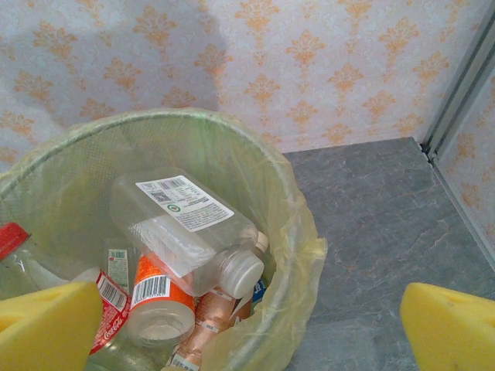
### How far is the bin at 281,178 laterally from where the fingertips are?
Right: 0.9 in

### Tell me how much farther the gripper must advance to line up with the bin at 281,178.
5.6 in

